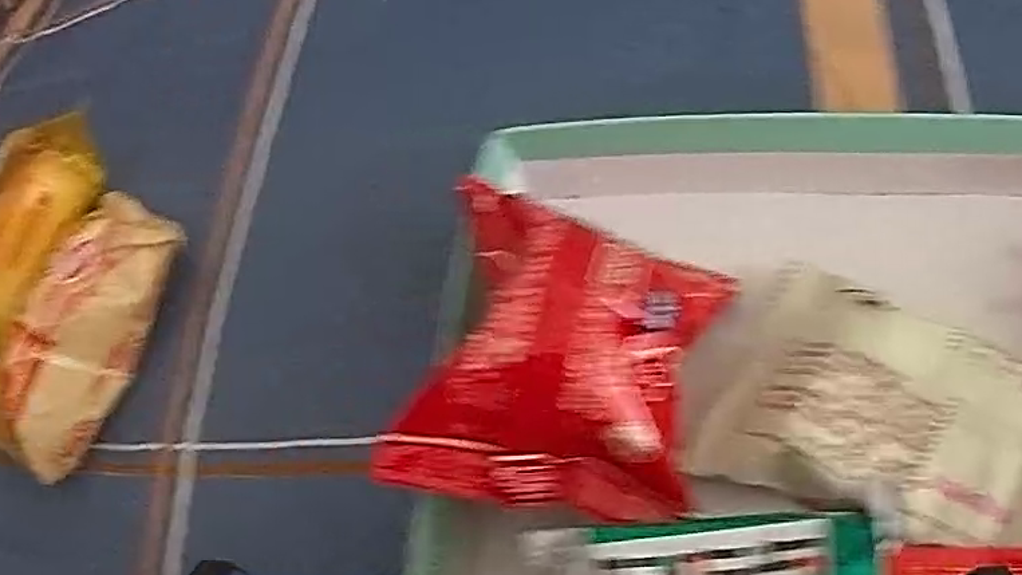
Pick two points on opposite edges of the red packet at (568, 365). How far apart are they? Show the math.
Actual size ≈ 6.1 cm
Endpoints: (520, 510), (613, 236)
Size in pixels = √((613 - 520)² + (510 - 236)²) = 289 px
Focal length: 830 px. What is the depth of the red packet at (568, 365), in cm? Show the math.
Depth = focal length · actual size / size in pixels = 830 · 6.1 / 289 = 17.5 cm
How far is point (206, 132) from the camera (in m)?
0.284
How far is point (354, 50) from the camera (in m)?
0.284
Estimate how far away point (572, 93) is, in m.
0.255
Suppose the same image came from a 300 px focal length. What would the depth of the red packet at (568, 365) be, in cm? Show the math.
Depth = focal length · actual size / size in pixels = 300 · 6.1 / 289 = 6.3 cm
